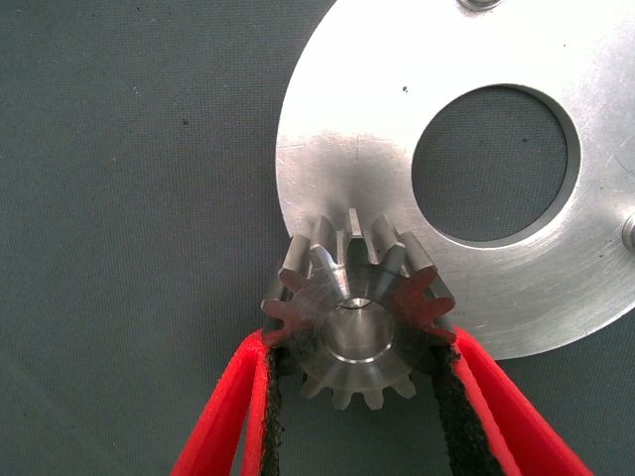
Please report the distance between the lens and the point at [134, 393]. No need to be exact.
Somewhere near 16 centimeters.
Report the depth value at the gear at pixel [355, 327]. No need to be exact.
9 centimeters, roughly.
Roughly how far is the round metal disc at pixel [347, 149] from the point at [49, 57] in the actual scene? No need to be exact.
Estimated: 10 centimeters.
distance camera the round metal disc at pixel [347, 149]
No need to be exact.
Somewhere near 12 centimeters.
